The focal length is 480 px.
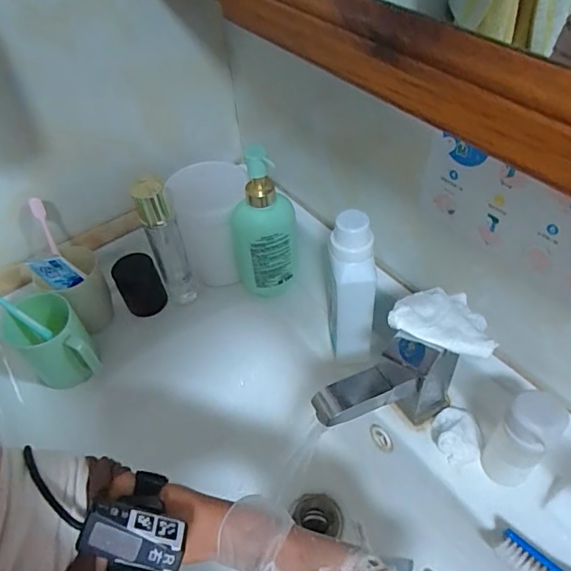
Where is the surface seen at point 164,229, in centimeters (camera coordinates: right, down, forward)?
(-14.9, -6.9, 58.5)

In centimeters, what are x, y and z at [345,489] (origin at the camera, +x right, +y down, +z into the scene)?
(8.1, 27.5, 64.5)

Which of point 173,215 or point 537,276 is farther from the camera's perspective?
point 173,215

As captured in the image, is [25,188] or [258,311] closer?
[25,188]

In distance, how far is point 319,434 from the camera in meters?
0.658

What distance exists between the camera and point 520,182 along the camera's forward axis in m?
0.395

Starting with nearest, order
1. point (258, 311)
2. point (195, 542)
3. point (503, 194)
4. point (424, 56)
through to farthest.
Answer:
point (424, 56), point (195, 542), point (503, 194), point (258, 311)

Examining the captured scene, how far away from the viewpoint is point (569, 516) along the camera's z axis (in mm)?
456

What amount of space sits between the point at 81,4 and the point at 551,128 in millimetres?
537

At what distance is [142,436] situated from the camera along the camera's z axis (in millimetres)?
652

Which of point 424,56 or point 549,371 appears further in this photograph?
point 549,371

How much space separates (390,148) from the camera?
0.807m

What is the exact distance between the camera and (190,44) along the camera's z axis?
0.653 metres

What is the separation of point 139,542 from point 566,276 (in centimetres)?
38.7

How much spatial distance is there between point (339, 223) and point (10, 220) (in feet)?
1.389

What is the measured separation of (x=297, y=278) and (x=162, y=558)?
0.432 metres

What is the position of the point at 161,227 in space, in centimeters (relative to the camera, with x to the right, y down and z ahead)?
(-15.0, -7.0, 57.9)

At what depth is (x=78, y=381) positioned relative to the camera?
610 millimetres

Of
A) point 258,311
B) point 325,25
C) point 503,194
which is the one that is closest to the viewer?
point 325,25

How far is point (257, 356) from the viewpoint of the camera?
683 millimetres

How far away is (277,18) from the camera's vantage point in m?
0.322

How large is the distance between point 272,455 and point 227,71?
1.839ft

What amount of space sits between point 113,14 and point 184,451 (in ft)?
1.899
